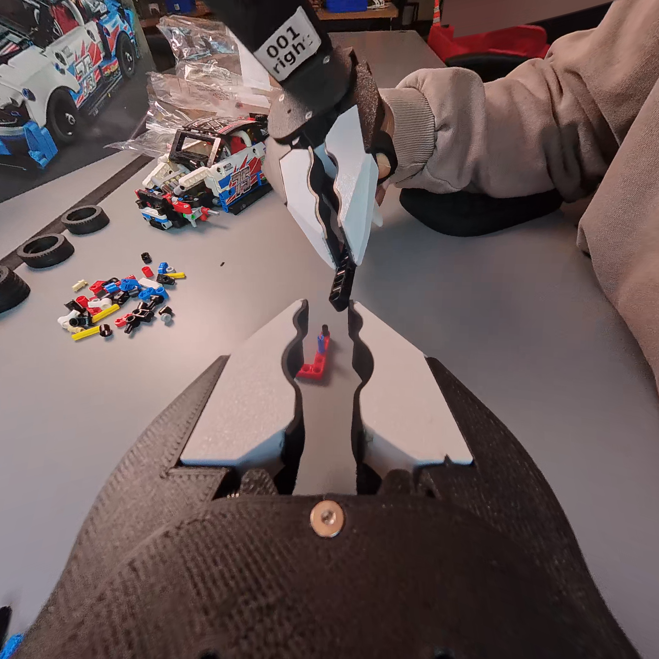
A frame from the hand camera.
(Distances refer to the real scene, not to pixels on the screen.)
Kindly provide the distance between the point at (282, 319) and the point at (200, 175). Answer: 287 mm.
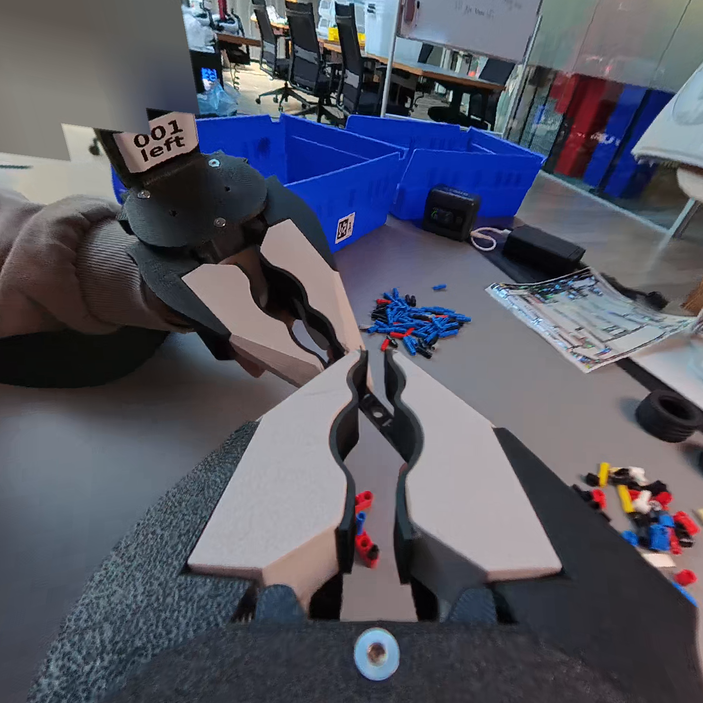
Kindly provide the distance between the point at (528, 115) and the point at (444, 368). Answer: 6030 mm.
